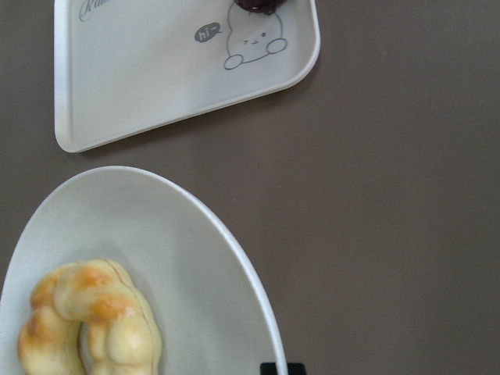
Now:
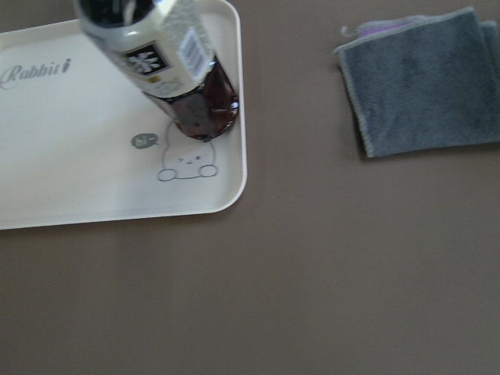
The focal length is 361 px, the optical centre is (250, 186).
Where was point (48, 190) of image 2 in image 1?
[127, 104]
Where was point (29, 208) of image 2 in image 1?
[113, 125]
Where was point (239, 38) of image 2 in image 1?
out of view
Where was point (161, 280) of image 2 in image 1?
[237, 174]
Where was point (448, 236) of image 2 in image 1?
out of view
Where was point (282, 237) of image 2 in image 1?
[370, 102]
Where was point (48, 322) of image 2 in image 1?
hidden
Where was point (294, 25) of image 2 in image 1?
out of view
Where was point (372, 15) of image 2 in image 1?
out of view
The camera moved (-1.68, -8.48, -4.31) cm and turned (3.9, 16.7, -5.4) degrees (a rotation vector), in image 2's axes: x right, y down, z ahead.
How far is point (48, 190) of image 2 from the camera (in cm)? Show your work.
Same point in image 1: (127, 104)
Lens distortion: small
Corrected for the turn = (127, 104) rotated by (-3.9, -16.7, 5.4) degrees = (5, 101)
Shift in y = 101 − 190 = -89 px
Pixels from centre = 101 − 186 = -85 px
Depth = (focal length × move down − pixels from centre × move ahead) / shift = (361 × (-8.48) − (-85) × (-4.31)) / (-89) = (-3061.28 − 366.35) / (-89) = -3427.63 / (-89) = 38.5 cm
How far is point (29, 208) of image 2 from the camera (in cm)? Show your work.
Same point in image 1: (113, 125)
Lens distortion: small
Corrected for the turn = (113, 125) rotated by (-3.9, -16.7, 5.4) degrees = (-17, 122)
Shift in y = 122 − 208 = -86 px
Pixels from centre = 122 − 186 = -64 px
Depth = (focal length × move down − pixels from centre × move ahead) / shift = (361 × (-8.48) − (-64) × (-4.31)) / (-86) = (-3061.28 − 275.84) / (-86) = -3337.12 / (-86) = 38.8 cm
